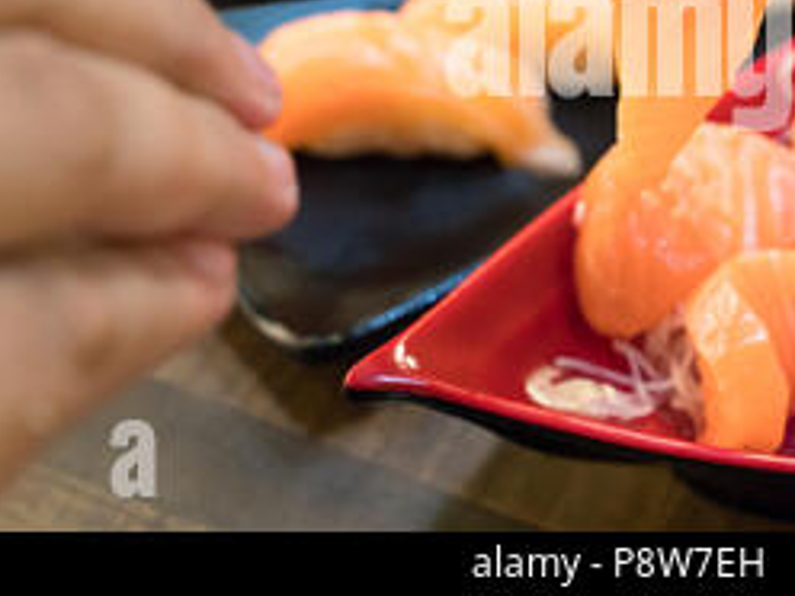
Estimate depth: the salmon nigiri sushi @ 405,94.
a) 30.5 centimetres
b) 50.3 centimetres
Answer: b
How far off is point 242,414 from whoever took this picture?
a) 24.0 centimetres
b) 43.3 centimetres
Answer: b
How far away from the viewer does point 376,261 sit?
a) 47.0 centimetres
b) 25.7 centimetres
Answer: a
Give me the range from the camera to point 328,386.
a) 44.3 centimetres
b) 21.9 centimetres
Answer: a
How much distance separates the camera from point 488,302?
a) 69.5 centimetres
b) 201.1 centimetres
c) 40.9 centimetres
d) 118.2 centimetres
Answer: c
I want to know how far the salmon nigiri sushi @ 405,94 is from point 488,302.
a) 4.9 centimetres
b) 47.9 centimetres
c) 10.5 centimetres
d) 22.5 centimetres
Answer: c
